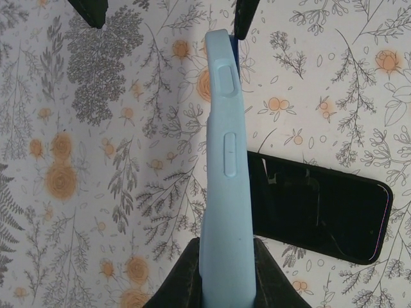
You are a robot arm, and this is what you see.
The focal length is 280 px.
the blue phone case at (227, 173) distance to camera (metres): 0.080
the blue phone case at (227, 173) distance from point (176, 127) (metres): 0.227
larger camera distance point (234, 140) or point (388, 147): point (388, 147)
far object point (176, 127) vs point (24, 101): point (24, 101)
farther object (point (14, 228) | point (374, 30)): point (14, 228)
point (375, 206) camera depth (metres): 0.233
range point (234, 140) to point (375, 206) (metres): 0.207
